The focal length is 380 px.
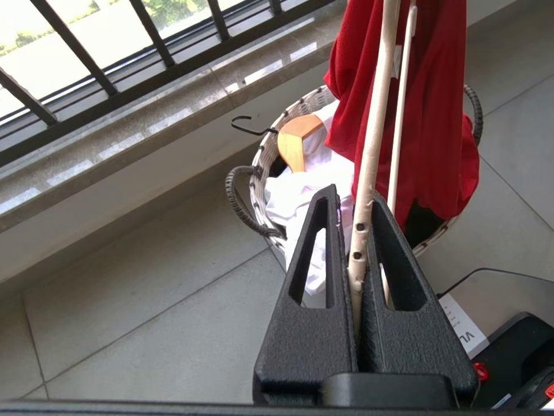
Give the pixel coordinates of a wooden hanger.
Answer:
(295, 138)

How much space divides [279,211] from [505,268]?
581mm

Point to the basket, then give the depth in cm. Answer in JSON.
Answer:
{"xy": [257, 167], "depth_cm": 67.3}

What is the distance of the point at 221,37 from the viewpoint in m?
0.82

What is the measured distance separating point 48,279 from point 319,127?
0.82 metres

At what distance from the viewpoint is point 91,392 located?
897 millimetres

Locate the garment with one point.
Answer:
[438,115]

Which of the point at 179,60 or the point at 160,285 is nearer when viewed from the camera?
the point at 179,60

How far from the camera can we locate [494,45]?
1.09 meters

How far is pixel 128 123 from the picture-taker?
0.84 metres

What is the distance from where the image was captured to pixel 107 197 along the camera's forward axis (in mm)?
902

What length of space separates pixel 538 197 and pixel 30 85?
1.15m

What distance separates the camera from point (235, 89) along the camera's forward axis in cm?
83.1

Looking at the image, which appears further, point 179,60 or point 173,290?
point 173,290

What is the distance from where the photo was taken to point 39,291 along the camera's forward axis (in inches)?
39.94

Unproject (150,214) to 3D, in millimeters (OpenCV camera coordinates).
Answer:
(-328, 16, 1029)

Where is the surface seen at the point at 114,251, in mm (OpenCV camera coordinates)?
(-420, 113, 1030)

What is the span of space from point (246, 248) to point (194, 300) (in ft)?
0.58

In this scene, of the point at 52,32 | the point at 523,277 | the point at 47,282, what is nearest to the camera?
the point at 523,277

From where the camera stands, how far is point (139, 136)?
2.685 feet
